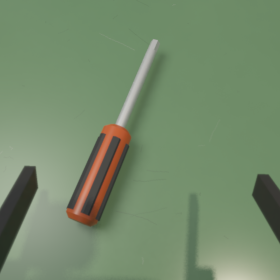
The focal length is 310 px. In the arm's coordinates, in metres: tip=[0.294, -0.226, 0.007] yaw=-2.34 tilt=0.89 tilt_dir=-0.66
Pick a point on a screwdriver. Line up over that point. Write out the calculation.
Screwdriver: at (107, 156)
Where the gripper would land, going straight down: (151, 216)
Error right in the picture ≈ -0.028 m
Error up in the picture ≈ 0.034 m
Picture right, in the arm's axes = (cos(yaw), sin(yaw)) = (cos(-2.34), sin(-2.34)) = (-0.696, -0.718)
Picture up, in the arm's axes = (-sin(yaw), cos(yaw)) = (0.718, -0.696)
Move = error right × picture right + error up × picture up = -0.028 × (-0.696, -0.718) + 0.034 × (0.718, -0.696) = (0.044, -0.004) m
New position = tip + move = (0.294, -0.226) + (0.044, -0.004) = (0.338, -0.230) m
Distance to move = √(0.044² + (-0.004)²) = 0.044 m
Already lined up (within 0.02 m)? 0.044 ≥ 0.02, so no
